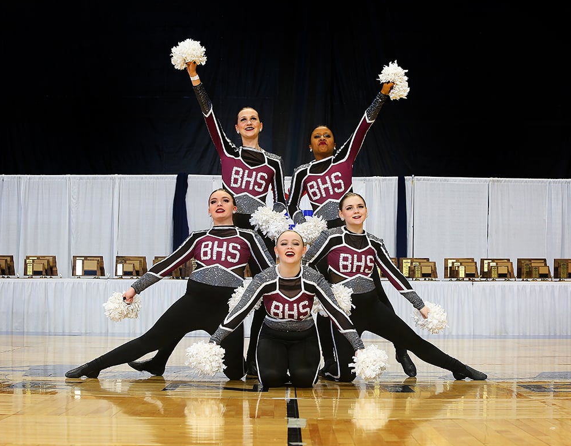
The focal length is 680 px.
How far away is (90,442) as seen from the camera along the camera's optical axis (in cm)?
258

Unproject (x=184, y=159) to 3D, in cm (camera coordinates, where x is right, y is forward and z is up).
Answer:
(-154, 1046, 97)

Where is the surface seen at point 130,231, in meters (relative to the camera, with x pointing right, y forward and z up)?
(-2.29, 10.05, -0.13)

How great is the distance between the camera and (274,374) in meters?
4.12

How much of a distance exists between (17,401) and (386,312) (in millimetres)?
2341

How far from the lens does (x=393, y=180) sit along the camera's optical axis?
32.5 feet

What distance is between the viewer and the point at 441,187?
32.5ft

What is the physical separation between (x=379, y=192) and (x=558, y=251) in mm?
2775

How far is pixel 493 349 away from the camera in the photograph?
6536mm

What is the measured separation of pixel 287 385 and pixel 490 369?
1.73m

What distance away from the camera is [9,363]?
16.8 feet

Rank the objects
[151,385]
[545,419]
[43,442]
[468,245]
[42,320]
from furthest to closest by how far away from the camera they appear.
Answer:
1. [468,245]
2. [42,320]
3. [151,385]
4. [545,419]
5. [43,442]

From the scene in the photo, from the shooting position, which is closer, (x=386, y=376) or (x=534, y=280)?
(x=386, y=376)

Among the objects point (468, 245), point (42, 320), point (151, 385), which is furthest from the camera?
point (468, 245)

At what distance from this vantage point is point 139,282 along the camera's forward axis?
4.51m

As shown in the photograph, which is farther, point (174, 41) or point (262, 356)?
point (174, 41)

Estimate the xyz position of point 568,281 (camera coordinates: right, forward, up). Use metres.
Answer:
(3.52, 8.46, -0.72)

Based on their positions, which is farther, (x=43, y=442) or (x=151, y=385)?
(x=151, y=385)

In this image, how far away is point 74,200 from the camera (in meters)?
10.1

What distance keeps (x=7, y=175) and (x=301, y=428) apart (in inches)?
335

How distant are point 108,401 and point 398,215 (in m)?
6.77

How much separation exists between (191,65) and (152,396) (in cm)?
225

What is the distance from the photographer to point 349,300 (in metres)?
4.32
